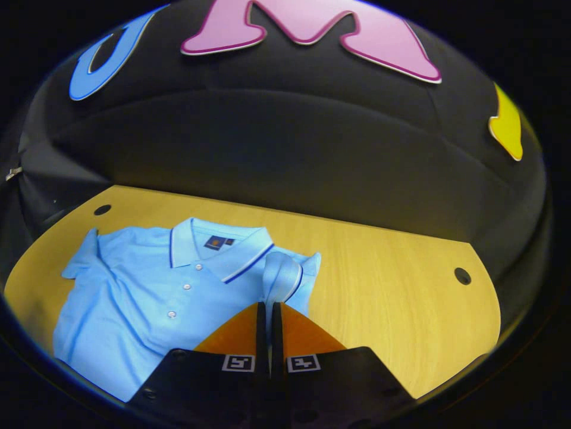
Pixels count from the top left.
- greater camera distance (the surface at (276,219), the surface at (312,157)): surface at (276,219)
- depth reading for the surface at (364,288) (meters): 0.23
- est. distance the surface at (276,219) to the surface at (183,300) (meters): 0.23
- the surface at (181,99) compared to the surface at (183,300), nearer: surface at (183,300)
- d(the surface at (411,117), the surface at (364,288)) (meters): 0.28
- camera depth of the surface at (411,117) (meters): 0.19
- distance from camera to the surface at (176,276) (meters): 0.21
